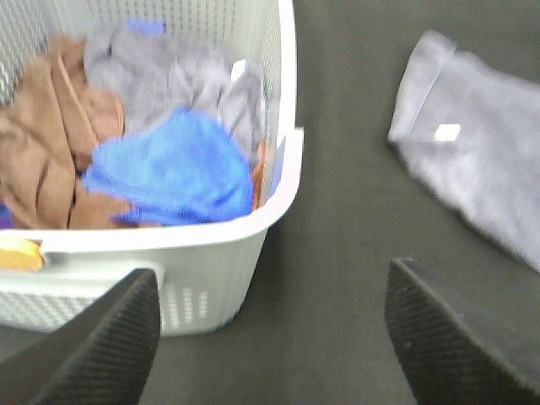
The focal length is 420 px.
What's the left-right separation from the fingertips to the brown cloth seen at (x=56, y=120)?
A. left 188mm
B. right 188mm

A. left 188mm

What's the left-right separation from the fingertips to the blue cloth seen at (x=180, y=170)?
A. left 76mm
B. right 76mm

A. left 76mm

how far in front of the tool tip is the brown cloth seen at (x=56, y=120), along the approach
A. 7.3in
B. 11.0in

B. 11.0in

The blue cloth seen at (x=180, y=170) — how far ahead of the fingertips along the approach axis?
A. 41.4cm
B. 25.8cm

B. 25.8cm

